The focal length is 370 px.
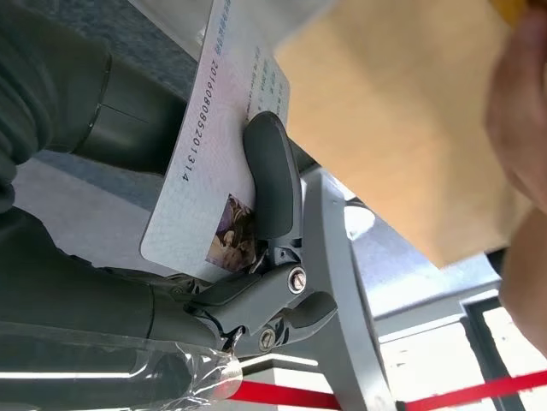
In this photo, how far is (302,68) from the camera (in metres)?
0.253

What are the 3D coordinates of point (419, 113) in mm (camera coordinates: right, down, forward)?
(118, -75, 300)

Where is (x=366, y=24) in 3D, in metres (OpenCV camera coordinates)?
(0.058, -0.114, 0.233)

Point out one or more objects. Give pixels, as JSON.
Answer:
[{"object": "white ID card", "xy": [220, 141]}]

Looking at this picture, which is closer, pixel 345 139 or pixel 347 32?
pixel 347 32

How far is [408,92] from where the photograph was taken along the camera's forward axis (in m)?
0.280

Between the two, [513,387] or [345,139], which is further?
[513,387]

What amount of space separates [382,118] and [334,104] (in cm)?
4.5

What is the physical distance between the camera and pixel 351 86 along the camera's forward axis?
271 mm

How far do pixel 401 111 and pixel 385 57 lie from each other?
0.184ft

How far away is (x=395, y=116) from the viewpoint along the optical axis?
0.299 meters

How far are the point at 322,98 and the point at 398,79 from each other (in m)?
0.057

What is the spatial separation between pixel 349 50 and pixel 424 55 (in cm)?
5.4

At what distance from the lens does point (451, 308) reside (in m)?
3.225

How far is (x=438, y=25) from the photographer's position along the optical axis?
239 mm

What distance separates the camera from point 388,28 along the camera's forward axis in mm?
237

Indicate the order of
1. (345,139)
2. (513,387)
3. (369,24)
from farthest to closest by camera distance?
(513,387) > (345,139) > (369,24)

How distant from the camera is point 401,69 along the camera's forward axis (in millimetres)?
263
